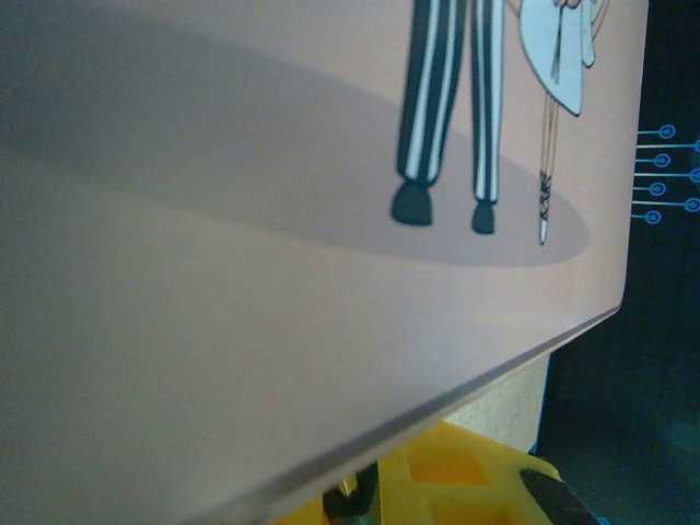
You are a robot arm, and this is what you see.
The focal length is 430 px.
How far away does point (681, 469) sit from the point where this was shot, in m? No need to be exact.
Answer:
In this image, the depth of point (681, 469) is roughly 0.54 metres.
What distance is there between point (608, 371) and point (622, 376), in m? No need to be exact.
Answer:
From point (608, 371) to point (622, 376) it is 0.02 metres.
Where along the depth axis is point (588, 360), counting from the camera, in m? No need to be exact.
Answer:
The camera is separated from point (588, 360) by 0.60 metres.
